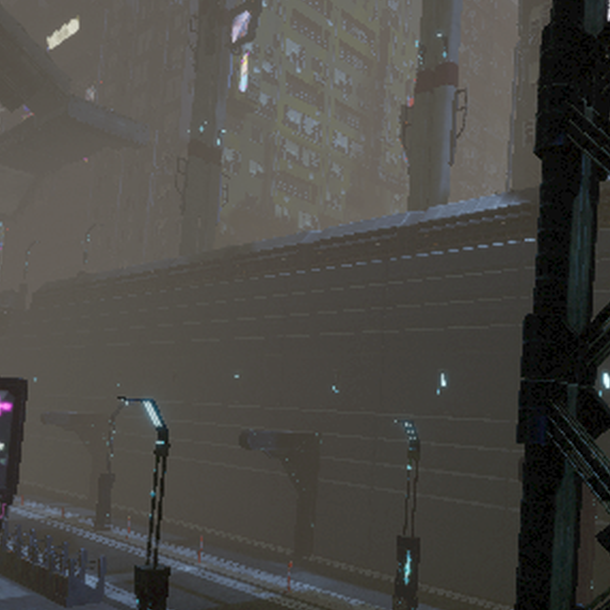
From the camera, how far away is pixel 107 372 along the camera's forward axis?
43.0 metres

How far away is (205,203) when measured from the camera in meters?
45.5

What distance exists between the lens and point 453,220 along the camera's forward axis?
25315 mm

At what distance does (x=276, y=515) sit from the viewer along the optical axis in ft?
96.4

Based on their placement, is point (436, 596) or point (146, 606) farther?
point (436, 596)

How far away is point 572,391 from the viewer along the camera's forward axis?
676 cm

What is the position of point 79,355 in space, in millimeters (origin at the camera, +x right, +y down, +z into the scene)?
(-13733, 3457, 45589)

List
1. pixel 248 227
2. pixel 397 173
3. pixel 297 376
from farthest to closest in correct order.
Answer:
pixel 397 173, pixel 248 227, pixel 297 376

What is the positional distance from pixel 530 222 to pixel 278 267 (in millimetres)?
13427

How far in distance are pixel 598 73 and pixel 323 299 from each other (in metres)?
22.0

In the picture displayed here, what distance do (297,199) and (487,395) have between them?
45306mm

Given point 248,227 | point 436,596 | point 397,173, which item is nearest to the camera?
point 436,596

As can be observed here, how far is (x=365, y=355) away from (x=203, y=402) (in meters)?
11.5

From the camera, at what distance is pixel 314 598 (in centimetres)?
2028

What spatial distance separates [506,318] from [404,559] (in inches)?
343

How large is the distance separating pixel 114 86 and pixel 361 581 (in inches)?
2412

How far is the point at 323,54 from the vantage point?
6884cm

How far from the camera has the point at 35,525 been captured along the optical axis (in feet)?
103

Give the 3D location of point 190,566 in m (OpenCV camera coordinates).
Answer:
(-3.99, 9.43, 24.41)

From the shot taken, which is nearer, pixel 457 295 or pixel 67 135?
pixel 457 295

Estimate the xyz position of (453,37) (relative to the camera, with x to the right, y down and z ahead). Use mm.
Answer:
(6995, -12090, 32293)

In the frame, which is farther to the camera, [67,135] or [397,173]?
[397,173]

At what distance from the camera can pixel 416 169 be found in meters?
32.4
